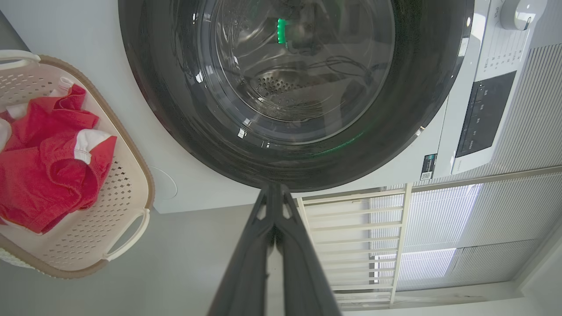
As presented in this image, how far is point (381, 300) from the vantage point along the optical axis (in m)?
2.301

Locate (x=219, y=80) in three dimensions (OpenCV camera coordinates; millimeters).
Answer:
(-116, -162, 392)

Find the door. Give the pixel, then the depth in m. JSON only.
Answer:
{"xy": [302, 173], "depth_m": 0.443}

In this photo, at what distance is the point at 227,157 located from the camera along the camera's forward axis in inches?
16.80

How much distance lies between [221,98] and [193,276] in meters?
0.677

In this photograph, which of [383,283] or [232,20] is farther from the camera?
[383,283]

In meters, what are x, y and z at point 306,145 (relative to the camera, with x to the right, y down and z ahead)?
(0.050, -0.047, 0.443)

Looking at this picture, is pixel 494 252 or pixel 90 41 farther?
pixel 494 252

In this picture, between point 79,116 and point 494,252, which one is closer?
point 79,116

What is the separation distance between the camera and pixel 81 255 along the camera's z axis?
13.53 inches

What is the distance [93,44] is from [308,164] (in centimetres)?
46.6

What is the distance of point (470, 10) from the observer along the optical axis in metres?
0.252

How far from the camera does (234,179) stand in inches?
16.97

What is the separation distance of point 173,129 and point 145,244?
37.5cm

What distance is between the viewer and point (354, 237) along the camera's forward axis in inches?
74.92

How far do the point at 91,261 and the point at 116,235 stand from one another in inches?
2.58

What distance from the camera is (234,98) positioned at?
0.413 m

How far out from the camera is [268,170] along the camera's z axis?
447 millimetres
